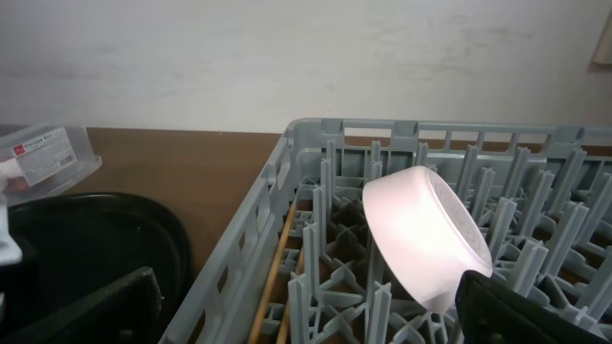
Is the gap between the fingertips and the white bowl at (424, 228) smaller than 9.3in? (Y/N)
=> Y
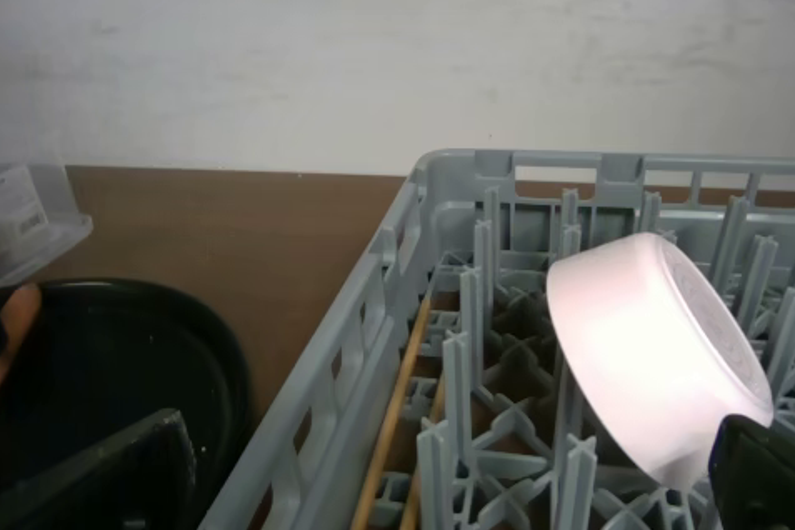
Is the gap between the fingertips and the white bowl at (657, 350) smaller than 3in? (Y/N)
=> N
